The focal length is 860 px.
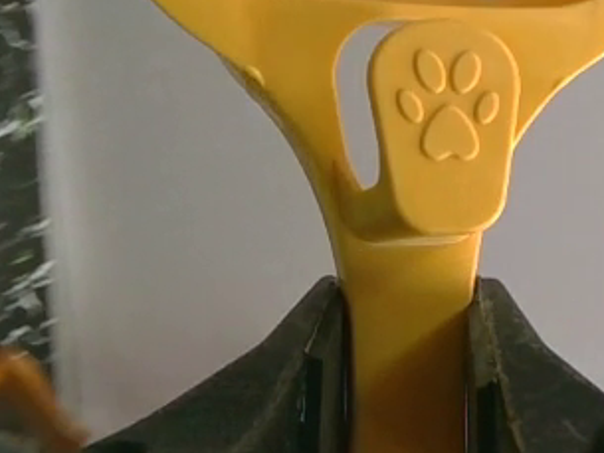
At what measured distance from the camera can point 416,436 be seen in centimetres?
12.4

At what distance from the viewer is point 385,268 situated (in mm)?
120

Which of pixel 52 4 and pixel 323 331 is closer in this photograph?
pixel 323 331

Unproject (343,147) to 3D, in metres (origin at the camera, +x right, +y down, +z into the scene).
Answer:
(0.006, -0.011, 0.122)

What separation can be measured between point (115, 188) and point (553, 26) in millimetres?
582

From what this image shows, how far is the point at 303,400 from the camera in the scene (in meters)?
0.10

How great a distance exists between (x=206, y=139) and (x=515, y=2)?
20.07 inches

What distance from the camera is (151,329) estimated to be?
71.5 centimetres

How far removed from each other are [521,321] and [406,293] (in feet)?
0.05

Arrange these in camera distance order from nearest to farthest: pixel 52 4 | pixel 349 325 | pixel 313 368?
1. pixel 313 368
2. pixel 349 325
3. pixel 52 4

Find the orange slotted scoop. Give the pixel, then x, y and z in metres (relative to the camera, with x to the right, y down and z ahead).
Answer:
[444,115], at (0.019, -0.014, 0.110)

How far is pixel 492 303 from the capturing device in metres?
0.12

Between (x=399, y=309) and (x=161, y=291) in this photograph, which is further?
(x=161, y=291)

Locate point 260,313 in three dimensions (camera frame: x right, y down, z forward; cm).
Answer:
(-2.9, 6.6, 67.2)

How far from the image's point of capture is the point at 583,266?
569 millimetres

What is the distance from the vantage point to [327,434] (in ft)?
0.34

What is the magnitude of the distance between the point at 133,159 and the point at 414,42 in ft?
1.88

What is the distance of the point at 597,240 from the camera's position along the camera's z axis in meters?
0.56
